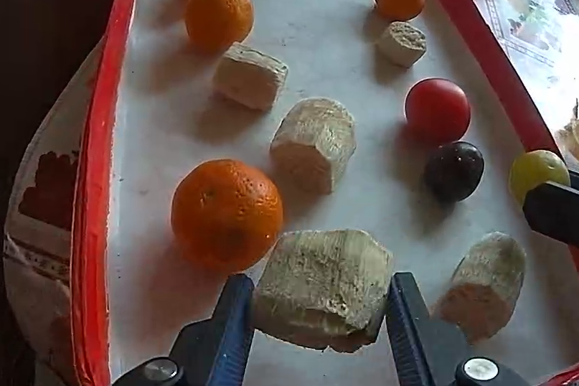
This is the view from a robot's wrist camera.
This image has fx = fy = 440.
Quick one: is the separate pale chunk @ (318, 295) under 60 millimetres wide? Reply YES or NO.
YES
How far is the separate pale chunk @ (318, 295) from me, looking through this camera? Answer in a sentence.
From where the picture was taken, the separate pale chunk @ (318, 295) is about 100 millimetres away.
